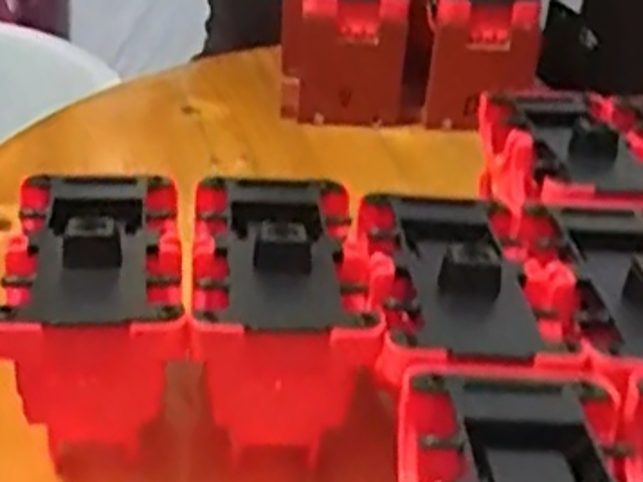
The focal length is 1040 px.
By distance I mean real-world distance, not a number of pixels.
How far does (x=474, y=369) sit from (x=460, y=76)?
50.5 cm

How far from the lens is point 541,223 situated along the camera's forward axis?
1.776ft

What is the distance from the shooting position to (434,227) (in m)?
0.522

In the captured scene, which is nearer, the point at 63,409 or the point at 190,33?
the point at 63,409

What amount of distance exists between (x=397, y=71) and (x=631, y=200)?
0.353m

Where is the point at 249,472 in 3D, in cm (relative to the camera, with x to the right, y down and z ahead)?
(-3.4, 10.8, 48.2)

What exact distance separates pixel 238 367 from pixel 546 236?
0.180 metres

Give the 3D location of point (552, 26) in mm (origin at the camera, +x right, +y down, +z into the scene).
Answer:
(211, -198, 980)

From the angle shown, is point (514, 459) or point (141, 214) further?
point (141, 214)

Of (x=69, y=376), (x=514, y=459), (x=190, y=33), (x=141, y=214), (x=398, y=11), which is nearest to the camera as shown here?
(x=514, y=459)

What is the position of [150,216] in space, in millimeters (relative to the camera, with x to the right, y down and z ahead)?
(-85, -12, 511)

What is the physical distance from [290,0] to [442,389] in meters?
0.580

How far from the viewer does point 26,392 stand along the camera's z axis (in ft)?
1.420

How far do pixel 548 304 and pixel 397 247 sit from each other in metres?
0.076

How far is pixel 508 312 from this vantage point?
0.459 metres

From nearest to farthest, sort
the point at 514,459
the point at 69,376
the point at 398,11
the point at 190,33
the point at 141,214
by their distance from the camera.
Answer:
the point at 514,459 → the point at 69,376 → the point at 141,214 → the point at 398,11 → the point at 190,33

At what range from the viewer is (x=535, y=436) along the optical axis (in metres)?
0.378

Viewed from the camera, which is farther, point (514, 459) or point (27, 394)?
point (27, 394)

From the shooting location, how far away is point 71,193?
0.519 meters

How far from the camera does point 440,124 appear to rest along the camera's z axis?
0.882 metres

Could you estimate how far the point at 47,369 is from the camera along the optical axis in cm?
42.3

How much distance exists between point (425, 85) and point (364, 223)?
379 millimetres

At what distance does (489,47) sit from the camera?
864mm
